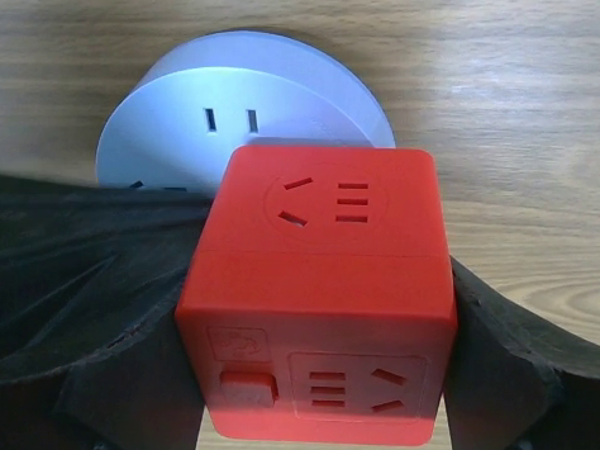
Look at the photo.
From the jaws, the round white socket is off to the left as seen in the photo.
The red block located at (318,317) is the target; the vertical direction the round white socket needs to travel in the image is down.
